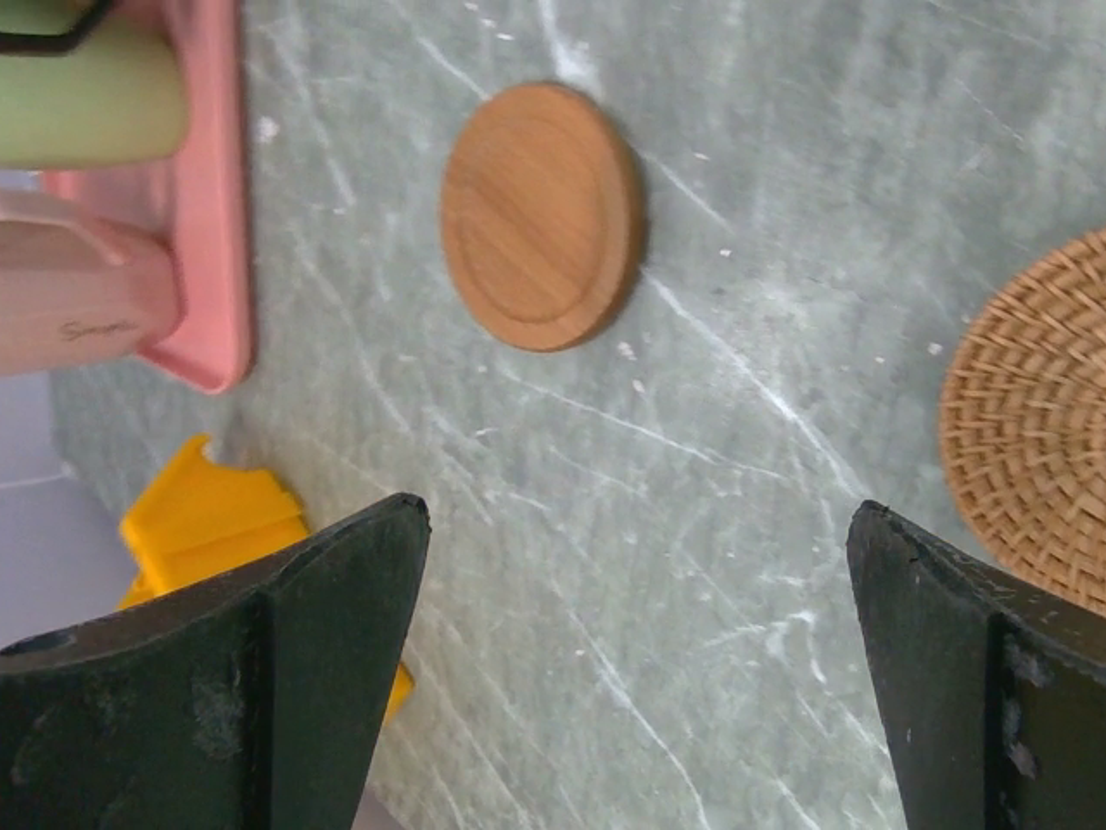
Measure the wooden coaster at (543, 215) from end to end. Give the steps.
True span ≈ 8.9 cm
Edges: (543, 82), (543, 351)
Apparent span = 351 − 82 = 269 px
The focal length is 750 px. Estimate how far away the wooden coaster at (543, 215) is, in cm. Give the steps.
Depth = focal length × true span ÷ apparent span = 750 × 8.9 ÷ 269 = 24.8 cm
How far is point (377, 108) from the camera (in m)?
0.299
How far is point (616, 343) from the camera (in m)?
0.256
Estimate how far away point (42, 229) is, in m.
0.343
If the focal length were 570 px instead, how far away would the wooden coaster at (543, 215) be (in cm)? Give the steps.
Depth = focal length × true span ÷ apparent span = 570 × 8.9 ÷ 269 = 18.9 cm
